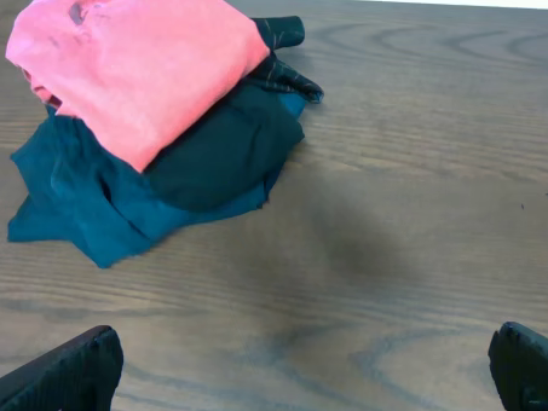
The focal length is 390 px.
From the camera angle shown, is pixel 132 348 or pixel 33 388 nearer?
pixel 33 388

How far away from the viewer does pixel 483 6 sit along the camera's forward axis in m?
0.608

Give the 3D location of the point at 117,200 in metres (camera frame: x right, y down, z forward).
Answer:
(-0.148, -0.005, 0.389)

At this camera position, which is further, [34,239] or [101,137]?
[34,239]

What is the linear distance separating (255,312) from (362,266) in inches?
4.63

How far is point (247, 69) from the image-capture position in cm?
34.6

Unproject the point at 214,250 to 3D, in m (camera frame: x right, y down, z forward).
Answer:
(-0.062, 0.048, 0.426)

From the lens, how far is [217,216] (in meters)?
0.438

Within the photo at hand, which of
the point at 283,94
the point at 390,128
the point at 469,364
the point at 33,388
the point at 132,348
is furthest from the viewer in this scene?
the point at 390,128

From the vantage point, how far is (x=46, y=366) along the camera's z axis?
0.073m

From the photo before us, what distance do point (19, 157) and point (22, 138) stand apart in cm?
6.0

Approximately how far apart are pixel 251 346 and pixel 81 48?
30.3 cm

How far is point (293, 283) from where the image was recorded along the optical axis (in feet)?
1.310

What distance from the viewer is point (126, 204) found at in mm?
387

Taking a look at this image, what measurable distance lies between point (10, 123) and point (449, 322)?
0.589 metres

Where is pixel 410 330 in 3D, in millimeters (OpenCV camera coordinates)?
(131, 120, 366)

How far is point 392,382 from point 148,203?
28.2 centimetres

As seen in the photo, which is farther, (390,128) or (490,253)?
(390,128)

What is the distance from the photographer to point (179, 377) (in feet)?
1.193

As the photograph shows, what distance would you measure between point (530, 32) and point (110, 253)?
660 mm

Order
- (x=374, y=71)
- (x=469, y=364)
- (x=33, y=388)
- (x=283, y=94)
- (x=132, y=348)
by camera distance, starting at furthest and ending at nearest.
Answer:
(x=374, y=71), (x=283, y=94), (x=132, y=348), (x=469, y=364), (x=33, y=388)

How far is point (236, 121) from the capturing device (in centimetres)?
36.2

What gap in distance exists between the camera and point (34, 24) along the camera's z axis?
362 mm
